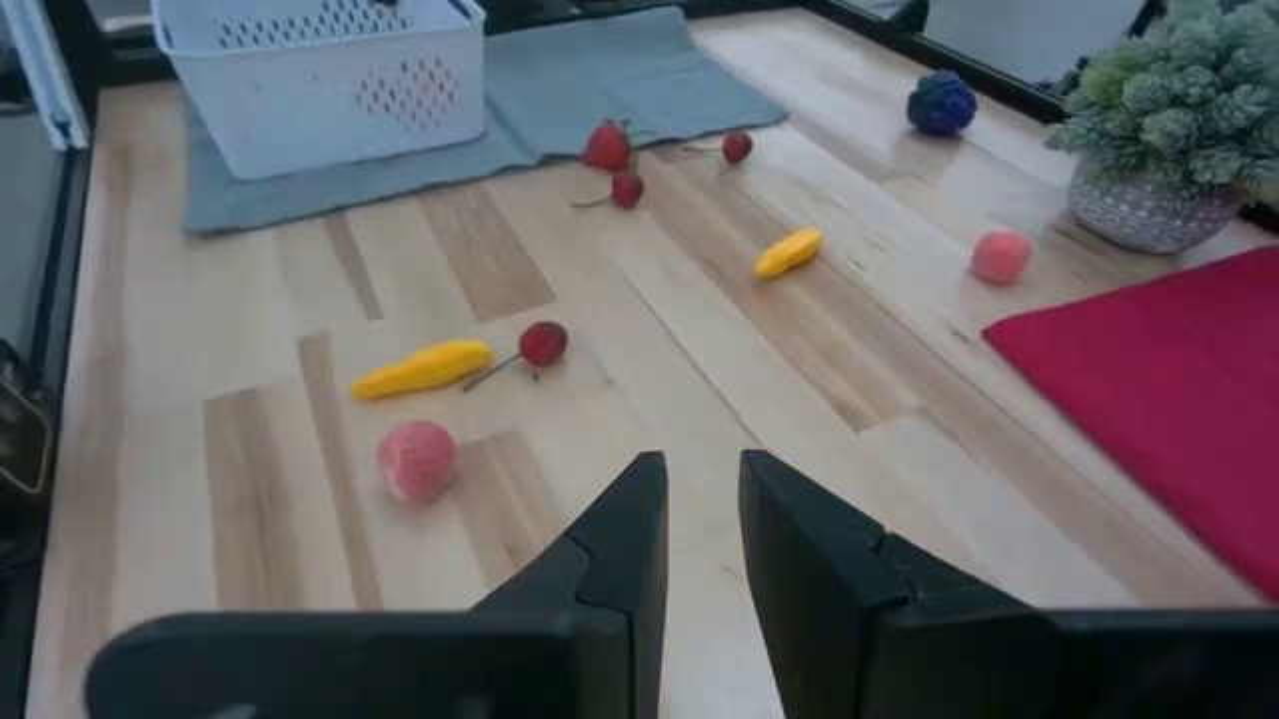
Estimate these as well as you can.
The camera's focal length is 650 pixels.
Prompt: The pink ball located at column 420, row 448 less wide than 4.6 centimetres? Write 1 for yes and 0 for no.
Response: 1

